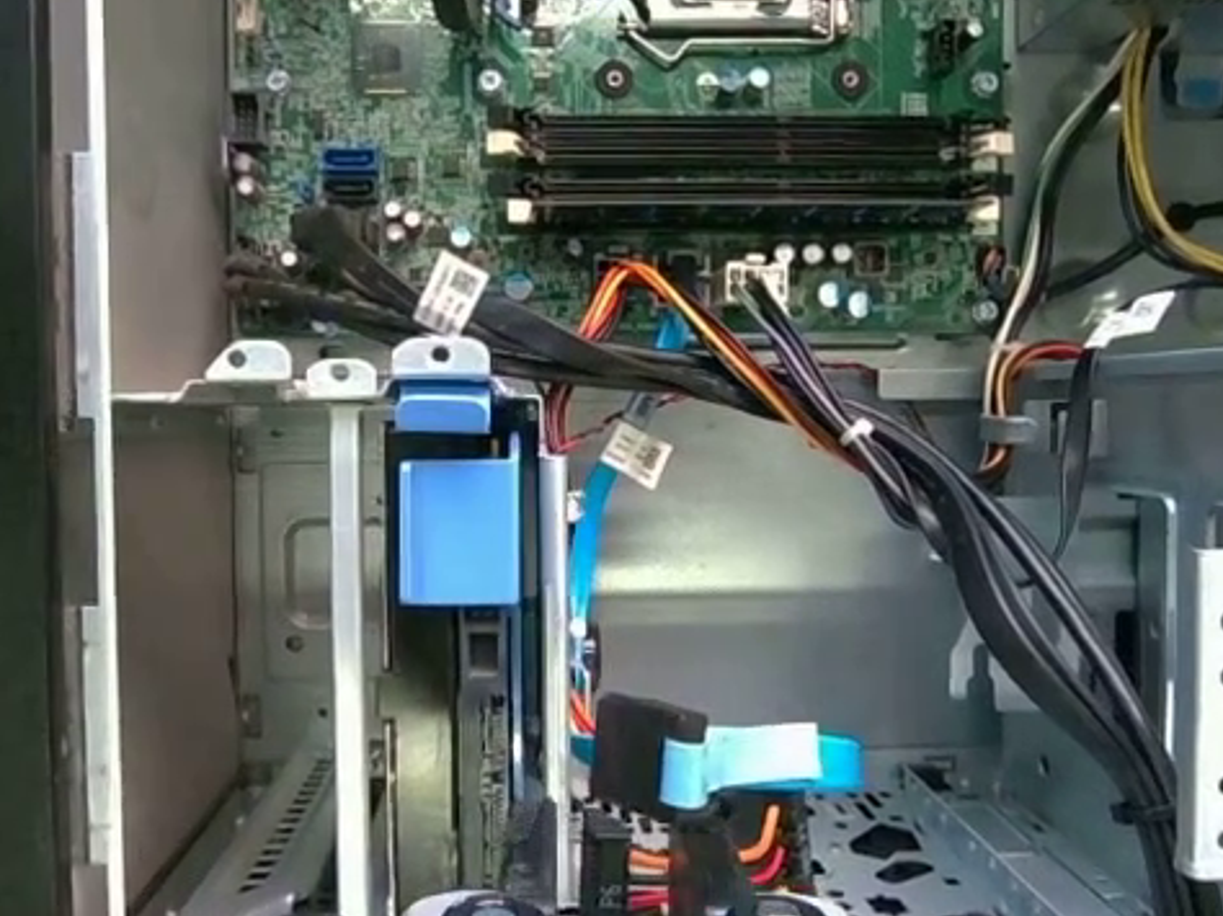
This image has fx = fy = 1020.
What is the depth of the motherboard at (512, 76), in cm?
32.1
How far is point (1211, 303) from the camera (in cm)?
30.4
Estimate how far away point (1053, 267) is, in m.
0.334
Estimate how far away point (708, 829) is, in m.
0.130
